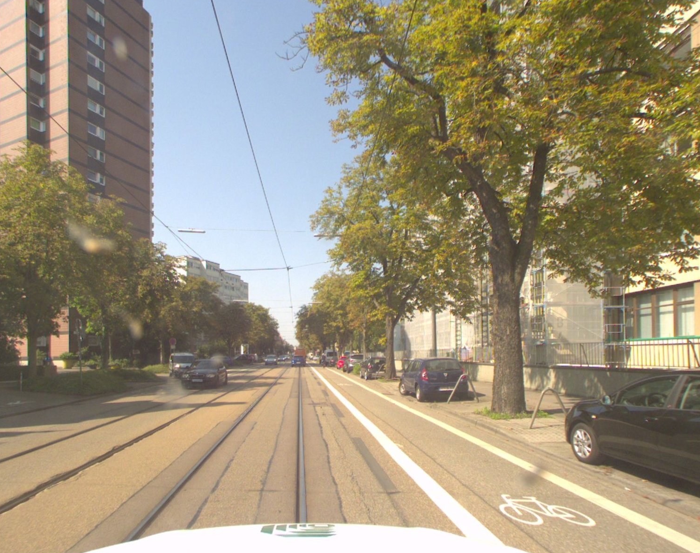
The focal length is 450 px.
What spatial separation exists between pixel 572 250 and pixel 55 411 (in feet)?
51.5

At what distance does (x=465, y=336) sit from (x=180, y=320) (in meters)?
24.0

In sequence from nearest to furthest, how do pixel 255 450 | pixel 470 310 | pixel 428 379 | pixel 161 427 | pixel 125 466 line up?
pixel 125 466, pixel 255 450, pixel 161 427, pixel 428 379, pixel 470 310

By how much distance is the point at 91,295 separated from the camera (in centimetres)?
2491

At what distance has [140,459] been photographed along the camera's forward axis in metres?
6.13

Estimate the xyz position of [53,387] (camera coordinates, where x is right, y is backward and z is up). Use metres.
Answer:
(-12.71, -17.46, -4.56)

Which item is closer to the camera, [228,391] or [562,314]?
[228,391]

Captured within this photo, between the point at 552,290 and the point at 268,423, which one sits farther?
the point at 552,290

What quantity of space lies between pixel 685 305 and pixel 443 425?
1953 centimetres

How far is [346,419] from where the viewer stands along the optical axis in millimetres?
10740

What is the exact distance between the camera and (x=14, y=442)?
7.35 m

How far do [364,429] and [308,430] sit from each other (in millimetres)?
1183

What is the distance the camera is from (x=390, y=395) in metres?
18.3

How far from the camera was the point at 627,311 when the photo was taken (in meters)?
26.4

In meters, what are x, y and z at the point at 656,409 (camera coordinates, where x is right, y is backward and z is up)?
(3.60, -5.76, -1.60)

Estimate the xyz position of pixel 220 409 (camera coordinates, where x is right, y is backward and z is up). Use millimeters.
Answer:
(-3862, -12648, -3845)

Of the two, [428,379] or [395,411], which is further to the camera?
[428,379]

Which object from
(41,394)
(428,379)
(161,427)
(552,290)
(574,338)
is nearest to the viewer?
(161,427)

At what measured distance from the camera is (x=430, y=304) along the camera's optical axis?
26482 mm

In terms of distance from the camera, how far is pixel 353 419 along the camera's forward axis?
10.7 m

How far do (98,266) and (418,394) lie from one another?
16.4m

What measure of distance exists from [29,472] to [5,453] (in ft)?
5.43

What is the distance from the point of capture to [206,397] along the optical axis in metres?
16.5
